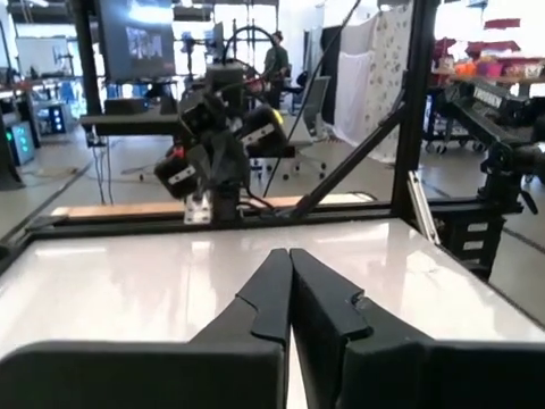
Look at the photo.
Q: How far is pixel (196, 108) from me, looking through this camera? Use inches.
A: 19.2
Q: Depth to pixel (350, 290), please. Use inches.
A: 3.1
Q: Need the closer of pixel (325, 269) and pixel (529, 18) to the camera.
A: pixel (325, 269)
